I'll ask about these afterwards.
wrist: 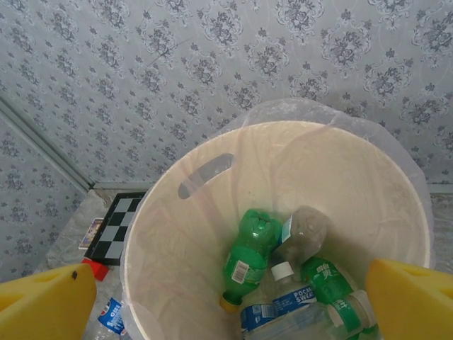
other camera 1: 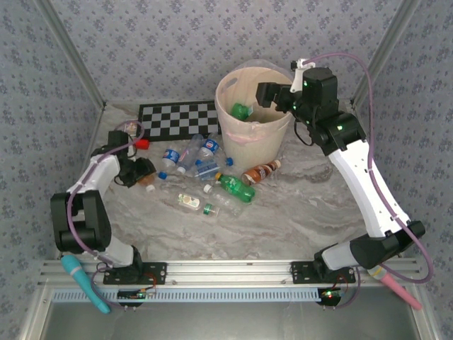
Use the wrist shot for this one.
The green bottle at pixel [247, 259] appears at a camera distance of 39.5 centimeters.
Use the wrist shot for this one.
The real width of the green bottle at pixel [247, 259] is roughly 5.7 centimeters.
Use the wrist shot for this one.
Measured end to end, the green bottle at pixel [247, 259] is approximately 14.9 centimeters.
